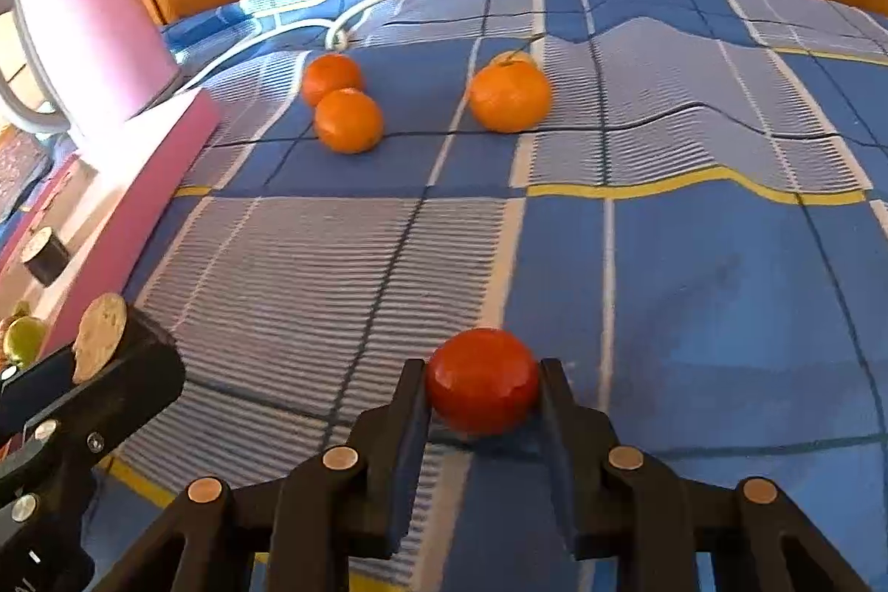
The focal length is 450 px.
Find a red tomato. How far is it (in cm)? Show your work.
Location: (484, 380)
Opposite edges: (424, 382), (538, 382)
Apparent size = 538 - 424 = 114 px
True size ≈ 2.9 cm
Depth = focal length * true size / apparent size = 450 * 2.9 / 114 = 11.4 cm
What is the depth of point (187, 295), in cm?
17.7
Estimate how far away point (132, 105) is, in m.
0.33
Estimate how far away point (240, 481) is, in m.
0.12
